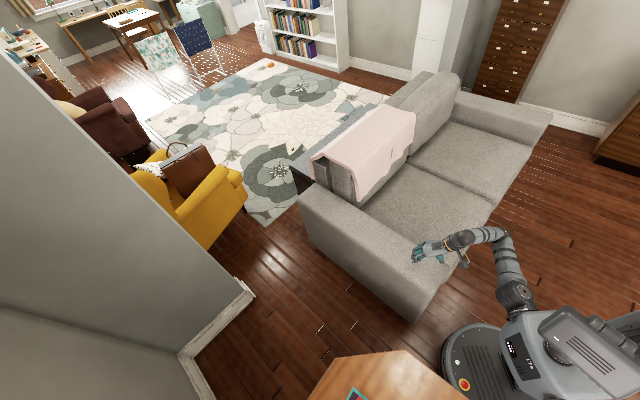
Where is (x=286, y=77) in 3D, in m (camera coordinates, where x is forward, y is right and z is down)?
(4.004, -0.528, -1.933)

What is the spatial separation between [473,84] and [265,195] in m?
2.583

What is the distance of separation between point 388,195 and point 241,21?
682.7 cm

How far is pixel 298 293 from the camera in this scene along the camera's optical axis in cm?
181.8

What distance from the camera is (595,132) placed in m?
2.347

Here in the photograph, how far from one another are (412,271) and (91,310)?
4.483 feet

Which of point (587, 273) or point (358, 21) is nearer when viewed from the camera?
point (587, 273)

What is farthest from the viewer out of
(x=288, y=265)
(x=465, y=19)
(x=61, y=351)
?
(x=465, y=19)

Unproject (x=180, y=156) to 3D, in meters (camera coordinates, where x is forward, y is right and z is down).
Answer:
(1.725, -0.948, -0.296)

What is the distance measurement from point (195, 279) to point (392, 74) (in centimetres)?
350.0

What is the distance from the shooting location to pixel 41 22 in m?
5.387

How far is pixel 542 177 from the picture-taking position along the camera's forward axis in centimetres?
215.8

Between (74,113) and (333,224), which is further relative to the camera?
(74,113)

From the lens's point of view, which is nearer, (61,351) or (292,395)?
(61,351)

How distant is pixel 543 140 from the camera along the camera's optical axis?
2.422 metres

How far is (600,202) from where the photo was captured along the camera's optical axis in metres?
1.941

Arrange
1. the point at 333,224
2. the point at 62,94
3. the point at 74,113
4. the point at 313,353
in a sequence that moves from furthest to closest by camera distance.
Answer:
the point at 62,94 > the point at 74,113 > the point at 313,353 > the point at 333,224

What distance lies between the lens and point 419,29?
261.2cm

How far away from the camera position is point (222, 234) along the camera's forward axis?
224.2 cm

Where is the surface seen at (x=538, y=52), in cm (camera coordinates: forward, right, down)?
(206.9, 178.1, -120.2)

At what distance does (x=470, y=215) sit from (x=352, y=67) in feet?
10.673

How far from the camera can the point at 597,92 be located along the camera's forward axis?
2.184 m

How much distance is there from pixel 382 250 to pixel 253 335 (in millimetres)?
1073
